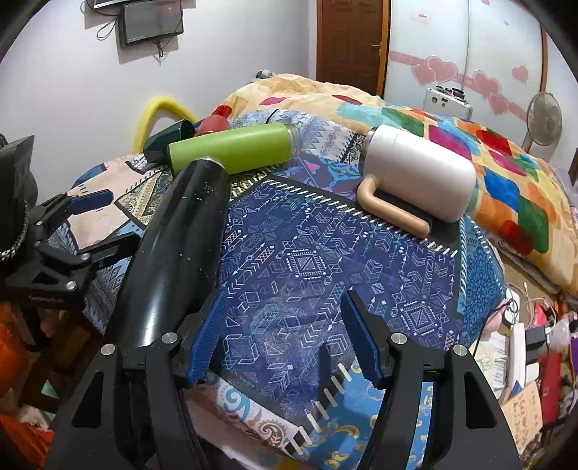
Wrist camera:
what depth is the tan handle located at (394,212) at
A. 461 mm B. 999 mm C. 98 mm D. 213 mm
D
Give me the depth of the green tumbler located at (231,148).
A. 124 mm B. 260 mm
B
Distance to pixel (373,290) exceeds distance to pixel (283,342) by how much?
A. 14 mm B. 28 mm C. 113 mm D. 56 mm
B
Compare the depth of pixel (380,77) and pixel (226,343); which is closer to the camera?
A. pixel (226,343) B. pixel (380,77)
A
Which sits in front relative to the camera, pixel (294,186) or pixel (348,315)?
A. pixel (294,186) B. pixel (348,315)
B
